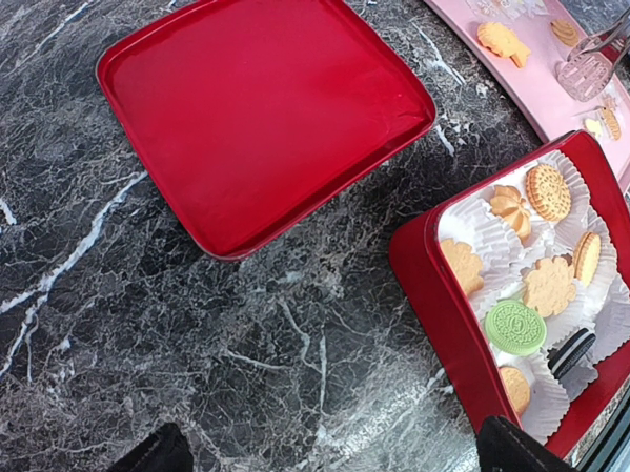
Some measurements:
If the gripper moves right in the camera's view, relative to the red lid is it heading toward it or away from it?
away from it
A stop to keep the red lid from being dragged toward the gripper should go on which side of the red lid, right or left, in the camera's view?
right
